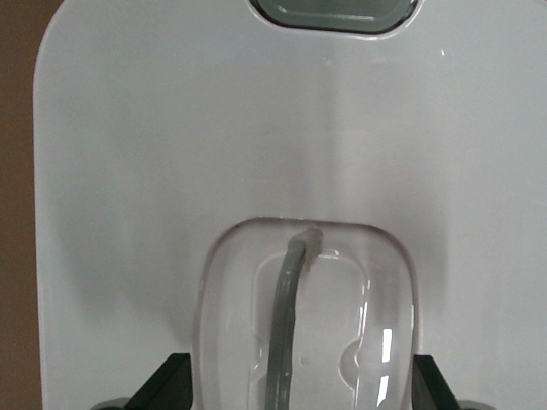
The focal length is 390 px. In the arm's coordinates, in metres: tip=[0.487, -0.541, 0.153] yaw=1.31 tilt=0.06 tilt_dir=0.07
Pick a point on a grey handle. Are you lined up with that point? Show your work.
Grey handle: pixel (283, 356)
Where the gripper would land: (302, 370)
Gap right in the picture: about -0.008 m
Gap up in the picture: about 0.006 m
Picture right, in the arm's axes = (cos(yaw), sin(yaw)) = (cos(1.31), sin(1.31)) = (0.258, 0.966)
Picture up, in the arm's axes = (-sin(yaw), cos(yaw)) = (-0.966, 0.258)
Move = gap right * picture right + gap up * picture up = -0.008 * (0.258, 0.966) + 0.006 * (-0.966, 0.258) = (-0.008, -0.006) m
New position = tip + move = (0.487, -0.541) + (-0.008, -0.006) = (0.479, -0.547) m
Distance to move = sqrt((-0.008)^2 + (-0.006)^2) = 0.010 m
Lined up (within 0.02 m)? 0.010 < 0.02, so yes
